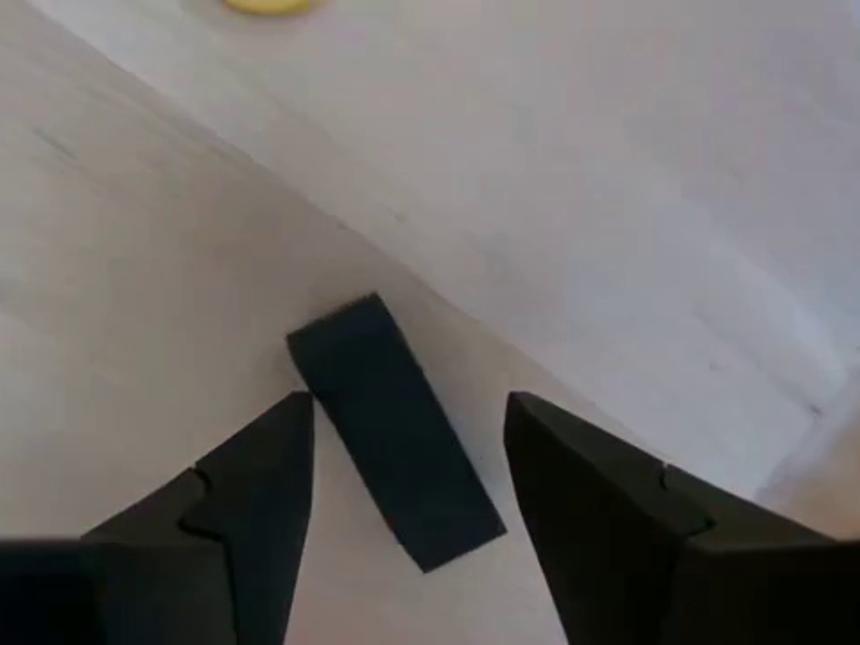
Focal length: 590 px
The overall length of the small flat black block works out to 5.7 centimeters.
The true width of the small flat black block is 2.0 centimeters.
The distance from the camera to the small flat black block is 11.3 centimeters.
